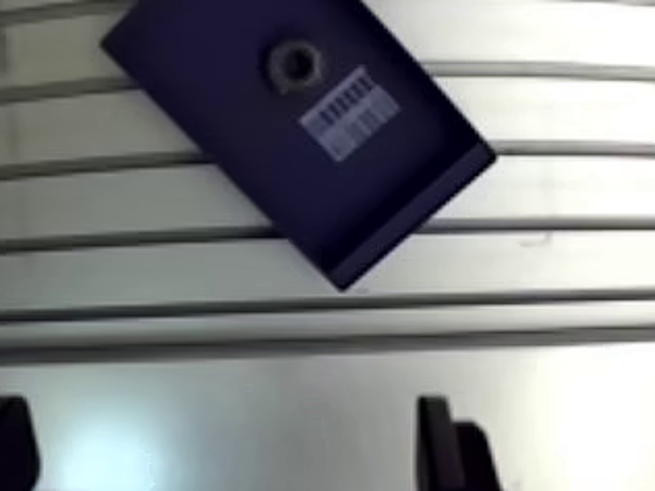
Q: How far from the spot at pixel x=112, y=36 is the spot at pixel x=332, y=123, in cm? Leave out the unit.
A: 14.1
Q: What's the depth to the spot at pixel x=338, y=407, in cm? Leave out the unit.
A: 52.7
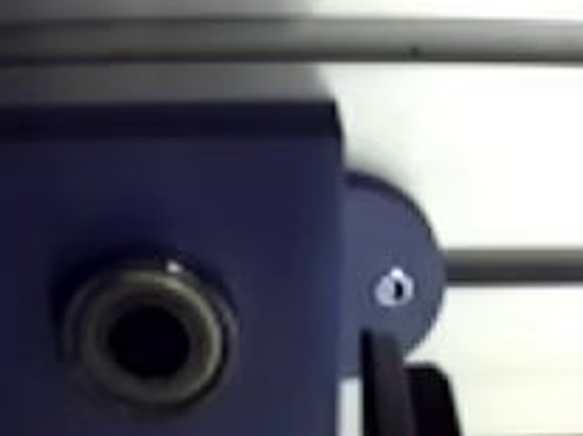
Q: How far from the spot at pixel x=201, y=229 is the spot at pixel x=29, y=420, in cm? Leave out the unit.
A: 5.6
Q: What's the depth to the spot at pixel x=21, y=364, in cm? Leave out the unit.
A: 21.2
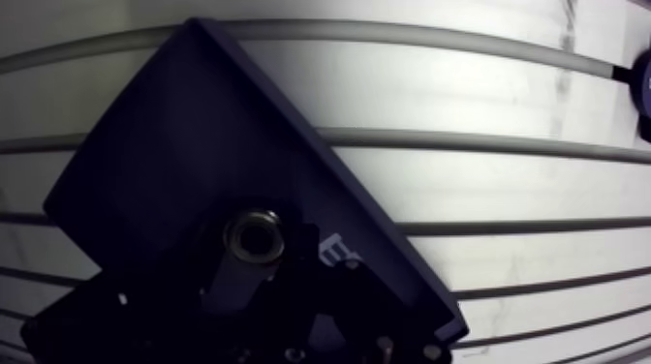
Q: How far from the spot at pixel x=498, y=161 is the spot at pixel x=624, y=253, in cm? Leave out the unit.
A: 15.7
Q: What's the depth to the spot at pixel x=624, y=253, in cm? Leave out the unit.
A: 21.2
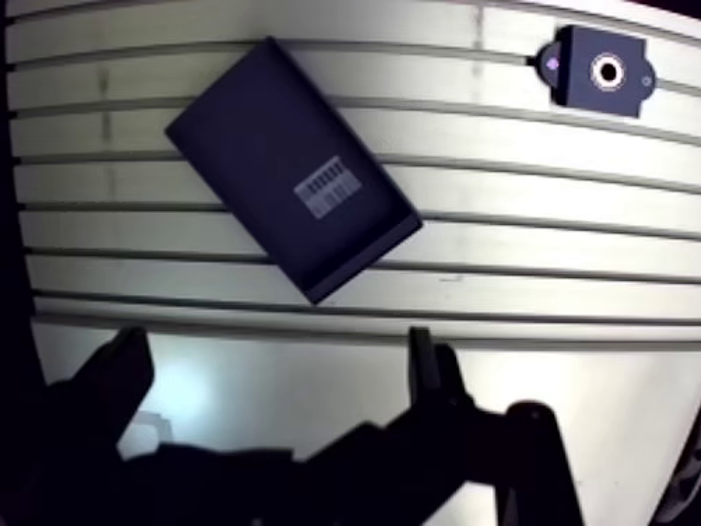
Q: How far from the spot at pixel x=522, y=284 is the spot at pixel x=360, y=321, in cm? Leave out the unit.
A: 16.4
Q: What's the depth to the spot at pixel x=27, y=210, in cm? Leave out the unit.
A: 50.3
